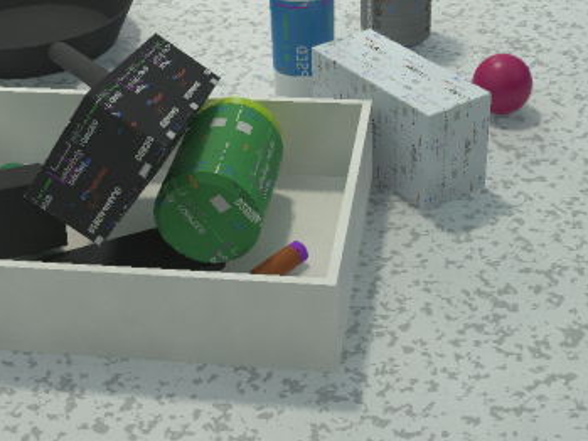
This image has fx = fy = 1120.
Query: quick q: the box seen at [122, 137] farther from cam than the spot at pixel [150, 202]? Reply YES or NO.
Result: NO.
Query: Need depth of the spot at pixel [76, 266] from the camera. No need to be exact. Use a full sentence.
Result: Measured from the camera, the spot at pixel [76, 266] is 75 cm away.
Query: What's the range from the camera to the spot at pixel [300, 174]? No need to be exact. Use a full sentence.
Result: In camera coordinates, the spot at pixel [300, 174] has a depth of 98 cm.
Query: please estimate depth for the spot at pixel [86, 165]
No need to be exact. Use a full sentence.
Result: The range from the camera to the spot at pixel [86, 165] is 77 cm.
Query: What's the depth to the spot at pixel [59, 271]? No need to be exact. Use a full sentence.
Result: The z-distance from the camera to the spot at pixel [59, 271] is 75 cm.
Query: Which of the spot at pixel [294, 325] and the spot at pixel [418, 44] is the camera farther from? Use a full sentence.
Result: Of the spot at pixel [294, 325] and the spot at pixel [418, 44], the one farther from the camera is the spot at pixel [418, 44].
Query: For the log: distance between the spot at pixel [150, 202] and the box seen at [122, 137]? No need to be exact. Use a full sentence.
Result: The 3D distance between the spot at pixel [150, 202] and the box seen at [122, 137] comes to 20 cm.
Query: distance from the spot at pixel [294, 325] to the spot at pixel [418, 44]? No need to be exact. Use a full sentence.
Result: Going straight from the spot at pixel [294, 325] to the spot at pixel [418, 44] covers 54 cm.
